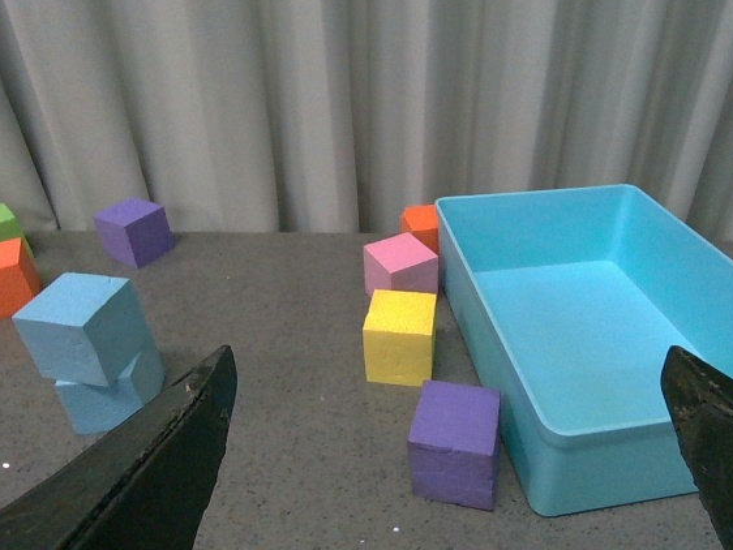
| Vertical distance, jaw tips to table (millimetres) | 277 |
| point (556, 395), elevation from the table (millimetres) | 0 |
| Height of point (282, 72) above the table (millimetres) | 210 |
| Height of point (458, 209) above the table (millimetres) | 86 |
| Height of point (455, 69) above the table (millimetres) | 208 |
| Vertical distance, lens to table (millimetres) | 347 |
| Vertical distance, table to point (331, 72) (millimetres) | 215 |
